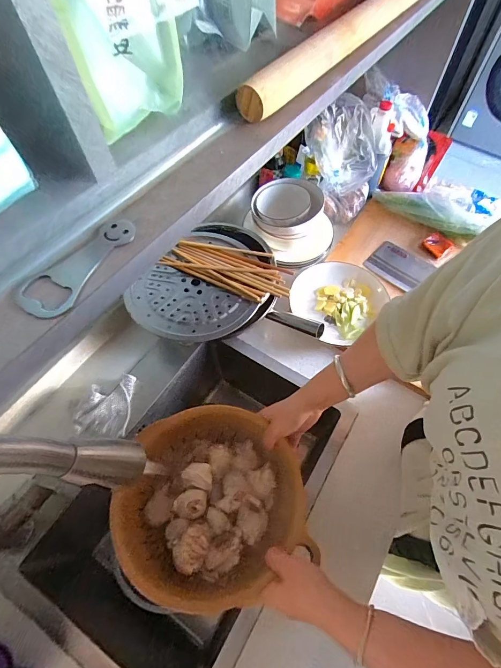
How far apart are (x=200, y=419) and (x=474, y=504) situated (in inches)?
14.20

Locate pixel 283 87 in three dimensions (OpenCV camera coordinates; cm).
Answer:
(3.0, -21.0, 28.0)

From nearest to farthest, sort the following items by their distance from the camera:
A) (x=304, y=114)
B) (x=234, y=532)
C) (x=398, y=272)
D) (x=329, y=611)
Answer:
1. (x=304, y=114)
2. (x=329, y=611)
3. (x=234, y=532)
4. (x=398, y=272)

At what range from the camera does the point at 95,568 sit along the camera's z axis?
0.605 m

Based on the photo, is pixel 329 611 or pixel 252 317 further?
pixel 252 317

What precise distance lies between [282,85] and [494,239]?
21.7 cm

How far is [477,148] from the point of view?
2090 mm

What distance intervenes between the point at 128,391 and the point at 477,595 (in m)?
0.568

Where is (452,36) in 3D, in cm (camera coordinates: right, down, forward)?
(47.2, -69.2, 72.7)

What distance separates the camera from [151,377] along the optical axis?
69.0 cm

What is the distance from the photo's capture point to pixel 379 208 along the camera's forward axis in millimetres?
806

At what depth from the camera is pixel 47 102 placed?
17.9cm

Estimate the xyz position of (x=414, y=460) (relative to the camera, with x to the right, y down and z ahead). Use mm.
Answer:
(227, 174, 446)

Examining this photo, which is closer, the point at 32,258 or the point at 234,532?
the point at 32,258

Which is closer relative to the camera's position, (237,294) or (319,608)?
(319,608)

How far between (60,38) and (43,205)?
0.087 metres

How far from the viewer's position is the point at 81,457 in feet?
1.039

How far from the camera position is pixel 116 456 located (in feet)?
1.163

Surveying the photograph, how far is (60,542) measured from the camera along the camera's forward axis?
0.624 m

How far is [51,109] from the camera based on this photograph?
181mm

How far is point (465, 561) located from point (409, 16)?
606 mm

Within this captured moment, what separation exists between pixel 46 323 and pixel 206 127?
18.9 cm

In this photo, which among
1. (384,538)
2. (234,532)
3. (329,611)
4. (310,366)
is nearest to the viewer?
(329,611)
